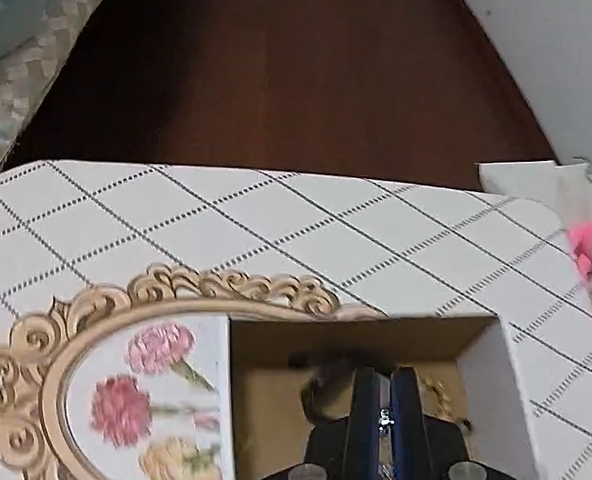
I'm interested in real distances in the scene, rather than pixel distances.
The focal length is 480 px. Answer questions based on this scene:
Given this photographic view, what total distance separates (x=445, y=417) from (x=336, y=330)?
10.9 cm

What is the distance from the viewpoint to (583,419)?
32.2 cm

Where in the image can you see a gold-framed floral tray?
(127, 397)

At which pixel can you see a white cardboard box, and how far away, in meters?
(512, 389), 0.264 meters

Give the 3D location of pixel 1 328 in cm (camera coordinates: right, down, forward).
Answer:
(-22.4, 6.2, 30.4)

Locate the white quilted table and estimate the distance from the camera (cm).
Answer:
[220, 225], 38.5 cm

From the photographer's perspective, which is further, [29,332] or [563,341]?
[563,341]

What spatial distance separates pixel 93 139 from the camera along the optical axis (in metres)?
1.024

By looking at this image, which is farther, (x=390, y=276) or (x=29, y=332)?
(x=390, y=276)

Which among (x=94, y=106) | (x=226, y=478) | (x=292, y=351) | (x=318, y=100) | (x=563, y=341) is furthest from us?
(x=318, y=100)

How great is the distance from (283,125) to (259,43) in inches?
14.52

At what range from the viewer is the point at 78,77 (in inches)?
44.60

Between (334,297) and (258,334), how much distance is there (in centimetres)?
9.7

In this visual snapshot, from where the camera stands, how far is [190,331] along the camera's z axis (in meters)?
0.329

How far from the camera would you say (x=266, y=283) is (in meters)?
0.361

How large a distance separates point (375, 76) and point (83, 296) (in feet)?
3.854

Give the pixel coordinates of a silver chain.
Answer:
(385, 418)

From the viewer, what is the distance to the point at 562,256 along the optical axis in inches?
16.62

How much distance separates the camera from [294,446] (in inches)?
11.45

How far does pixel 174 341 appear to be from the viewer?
323 mm

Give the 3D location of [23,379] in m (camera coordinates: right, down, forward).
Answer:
(-0.195, 0.093, 0.287)
